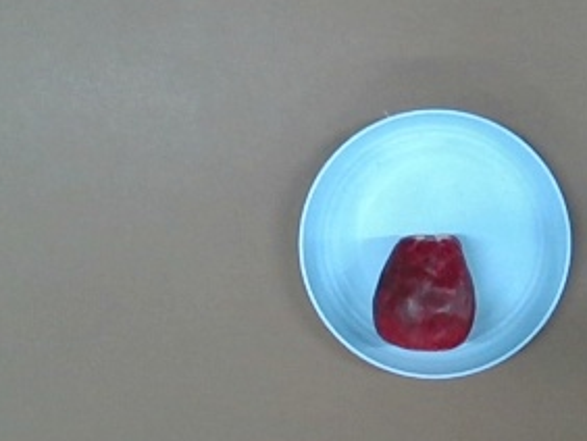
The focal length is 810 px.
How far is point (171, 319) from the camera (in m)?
0.624
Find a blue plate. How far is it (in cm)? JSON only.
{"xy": [425, 169], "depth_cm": 60.5}
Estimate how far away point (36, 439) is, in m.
0.634
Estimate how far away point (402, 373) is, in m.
0.604
